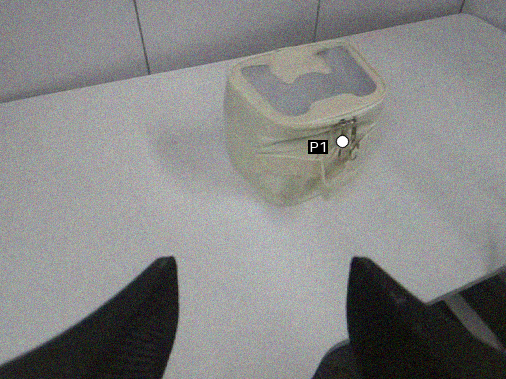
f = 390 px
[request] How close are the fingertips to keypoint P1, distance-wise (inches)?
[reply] 13.6 inches
